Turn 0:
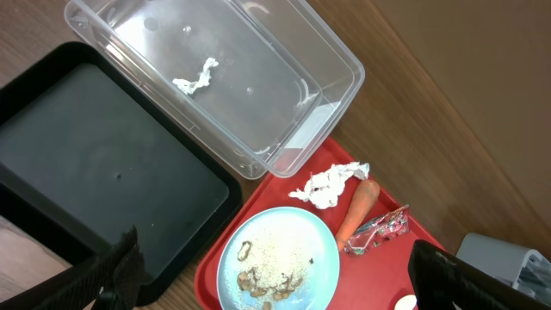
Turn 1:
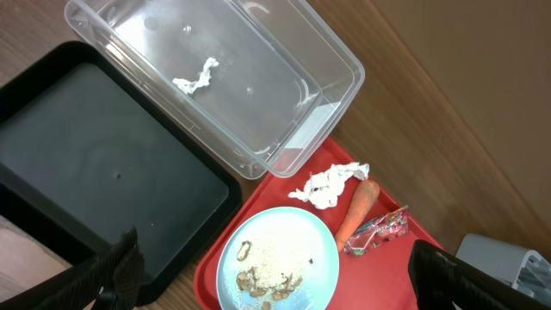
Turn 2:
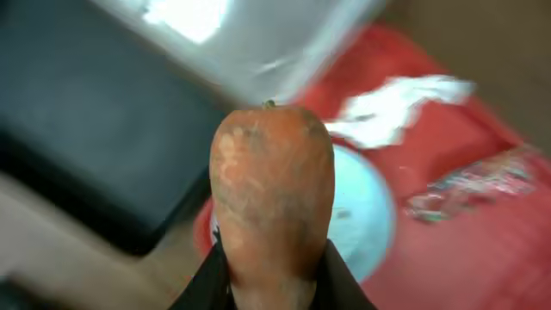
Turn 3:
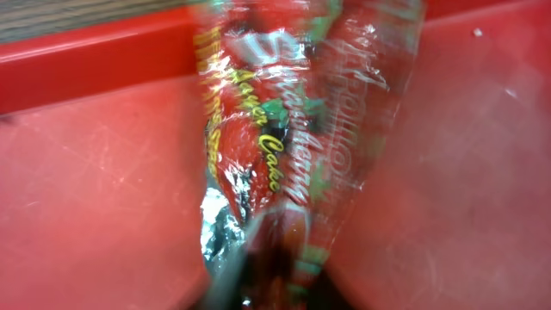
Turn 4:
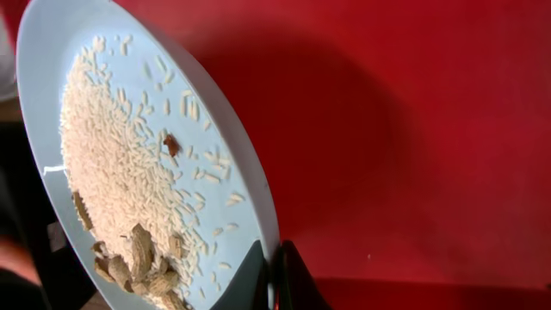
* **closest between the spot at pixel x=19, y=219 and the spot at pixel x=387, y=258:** The spot at pixel x=387, y=258.
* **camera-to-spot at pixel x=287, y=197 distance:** 16.8 cm.
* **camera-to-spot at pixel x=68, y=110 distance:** 15.4 cm.
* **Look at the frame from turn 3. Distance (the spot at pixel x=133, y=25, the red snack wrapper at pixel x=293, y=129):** 5.7 cm.
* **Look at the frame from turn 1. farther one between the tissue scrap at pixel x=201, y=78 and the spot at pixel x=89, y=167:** The tissue scrap at pixel x=201, y=78.
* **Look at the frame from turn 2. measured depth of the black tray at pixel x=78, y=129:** 28.7 cm.
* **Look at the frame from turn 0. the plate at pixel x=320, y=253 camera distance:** 42.8 cm.
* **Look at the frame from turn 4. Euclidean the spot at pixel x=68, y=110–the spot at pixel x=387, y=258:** 19.8 cm.
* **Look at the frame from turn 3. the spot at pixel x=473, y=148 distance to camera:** 10.8 cm.
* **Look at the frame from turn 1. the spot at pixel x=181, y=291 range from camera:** 36.0 cm.
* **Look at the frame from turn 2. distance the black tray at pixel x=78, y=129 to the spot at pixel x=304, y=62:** 24.2 cm.
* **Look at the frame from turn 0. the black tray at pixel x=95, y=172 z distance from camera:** 33.5 cm.
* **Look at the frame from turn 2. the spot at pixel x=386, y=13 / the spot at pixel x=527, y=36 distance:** 14.8 cm.
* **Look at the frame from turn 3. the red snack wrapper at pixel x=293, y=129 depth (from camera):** 9.1 cm.
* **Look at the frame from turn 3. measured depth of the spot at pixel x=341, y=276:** 10.6 cm.
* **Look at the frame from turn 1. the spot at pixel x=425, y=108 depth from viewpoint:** 53.9 cm.
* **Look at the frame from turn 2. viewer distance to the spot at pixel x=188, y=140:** 29.2 cm.
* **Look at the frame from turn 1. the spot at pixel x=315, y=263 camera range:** 42.8 cm.
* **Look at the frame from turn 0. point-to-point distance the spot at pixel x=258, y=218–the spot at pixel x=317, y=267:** 12.6 cm.
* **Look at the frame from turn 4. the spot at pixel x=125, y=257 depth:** 16.3 cm.
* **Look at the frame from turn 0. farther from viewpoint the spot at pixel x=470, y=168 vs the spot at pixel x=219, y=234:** The spot at pixel x=470, y=168.
